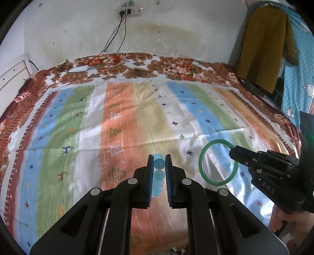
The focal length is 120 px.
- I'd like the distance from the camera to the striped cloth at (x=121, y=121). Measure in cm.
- 36.3 centimeters.
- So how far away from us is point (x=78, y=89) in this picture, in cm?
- 47.4 centimeters.
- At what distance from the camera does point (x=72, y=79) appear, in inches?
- 21.4 inches.
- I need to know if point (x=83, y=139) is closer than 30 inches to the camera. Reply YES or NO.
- YES.
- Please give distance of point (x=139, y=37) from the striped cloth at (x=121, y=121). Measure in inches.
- 30.1 inches.
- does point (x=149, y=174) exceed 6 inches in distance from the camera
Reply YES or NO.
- NO.
